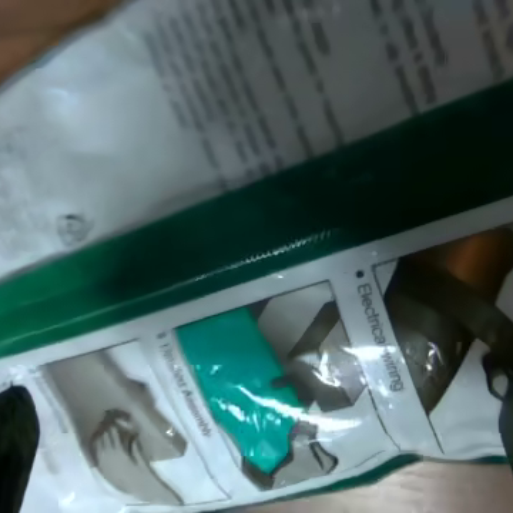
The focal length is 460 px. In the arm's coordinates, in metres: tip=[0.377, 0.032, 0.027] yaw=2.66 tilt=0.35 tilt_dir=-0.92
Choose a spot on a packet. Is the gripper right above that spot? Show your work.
Packet: pixel (240, 351)
Where the gripper would land: (276, 391)
Gap right in the picture ≈ -0.009 m
Gap up in the picture ≈ 0.009 m
Picture right, in the arm's axes = (cos(yaw), sin(yaw)) = (cos(2.66), sin(2.66)) = (-0.886, 0.463)
Picture up, in the arm's axes = (-sin(yaw), cos(yaw)) = (-0.463, -0.886)
Move = gap right · picture right + gap up · picture up = -0.009 · (-0.886, 0.463) + 0.009 · (-0.463, -0.886) = (0.004, -0.012) m
New position = tip + move = (0.377, 0.032) + (0.004, -0.012) = (0.381, 0.020) m
Distance to move = √(0.004² + (-0.012)²) = 0.013 m
Lined up (within 0.02 m)? 0.013 < 0.02, so yes
